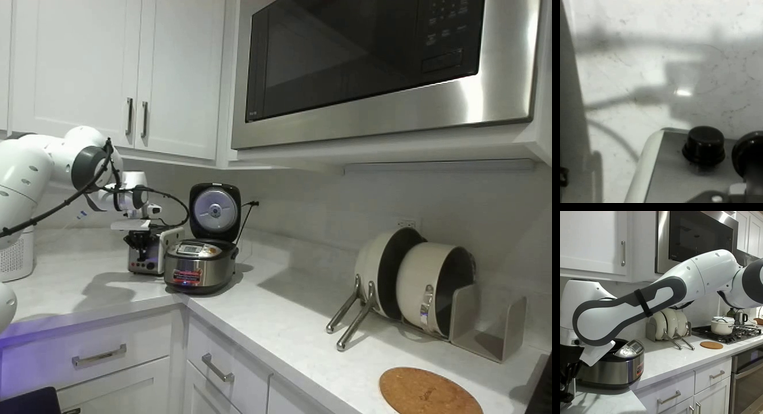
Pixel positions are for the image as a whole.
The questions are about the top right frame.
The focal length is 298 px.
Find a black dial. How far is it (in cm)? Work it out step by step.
Location: (704, 146)
Opposite edges: (686, 139), (725, 154)
Size in the image = √((725 − 686)² + (154 − 139)²) = 42 px
Actual size ≈ 2.8 cm
Distance = focal length × actual size / size in the image = 298 × 2.8 / 42 = 19.9 cm
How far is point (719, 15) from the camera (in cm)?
20.1
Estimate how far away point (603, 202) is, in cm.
30.0
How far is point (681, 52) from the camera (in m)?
0.21
